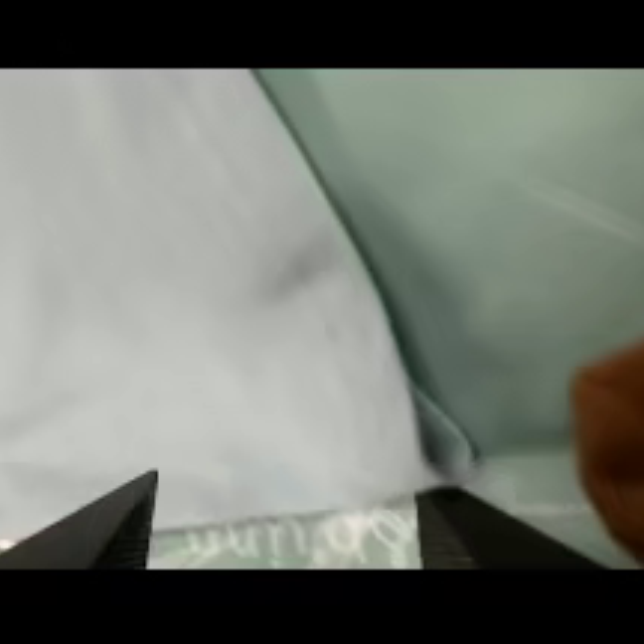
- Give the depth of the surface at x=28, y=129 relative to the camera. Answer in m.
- 0.174 m.
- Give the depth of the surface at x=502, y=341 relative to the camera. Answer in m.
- 0.141 m.
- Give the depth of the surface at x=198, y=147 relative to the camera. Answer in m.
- 0.152 m.
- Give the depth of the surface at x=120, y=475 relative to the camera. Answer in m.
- 0.239 m.
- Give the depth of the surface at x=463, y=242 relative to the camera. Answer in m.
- 0.134 m.
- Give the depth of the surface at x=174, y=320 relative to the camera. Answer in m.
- 0.185 m.
